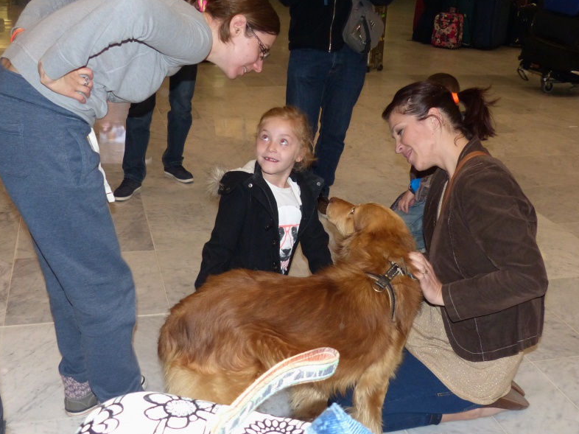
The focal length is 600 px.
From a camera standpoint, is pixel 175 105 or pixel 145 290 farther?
pixel 175 105

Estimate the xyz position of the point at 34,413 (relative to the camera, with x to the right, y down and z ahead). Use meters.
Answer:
(-1.02, 0.78, 2.41)

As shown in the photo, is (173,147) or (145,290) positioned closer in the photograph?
(145,290)

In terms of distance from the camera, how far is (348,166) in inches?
208

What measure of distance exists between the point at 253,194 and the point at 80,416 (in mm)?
1118

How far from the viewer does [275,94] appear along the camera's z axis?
7.23 metres

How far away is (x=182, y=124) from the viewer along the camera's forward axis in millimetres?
4617

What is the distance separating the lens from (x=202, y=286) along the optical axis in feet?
6.84

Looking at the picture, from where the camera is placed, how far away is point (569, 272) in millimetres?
3734

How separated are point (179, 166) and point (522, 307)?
125 inches

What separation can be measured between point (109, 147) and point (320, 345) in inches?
154

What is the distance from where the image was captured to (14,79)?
164 centimetres

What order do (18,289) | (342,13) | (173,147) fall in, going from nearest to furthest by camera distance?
(18,289)
(342,13)
(173,147)

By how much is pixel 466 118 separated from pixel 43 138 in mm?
1529

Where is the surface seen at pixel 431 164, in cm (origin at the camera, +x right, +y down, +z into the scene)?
(56, -21, 240)

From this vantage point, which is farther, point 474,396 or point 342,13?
point 342,13

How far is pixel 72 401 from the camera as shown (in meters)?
2.39

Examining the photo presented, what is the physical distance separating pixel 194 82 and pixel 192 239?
142cm

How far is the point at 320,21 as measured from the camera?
394cm

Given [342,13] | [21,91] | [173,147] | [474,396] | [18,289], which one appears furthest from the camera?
[173,147]

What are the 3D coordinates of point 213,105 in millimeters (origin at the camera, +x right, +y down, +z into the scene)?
(-850, -1249, 6726)

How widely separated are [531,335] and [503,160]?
373 cm

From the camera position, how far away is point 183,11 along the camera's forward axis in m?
1.69
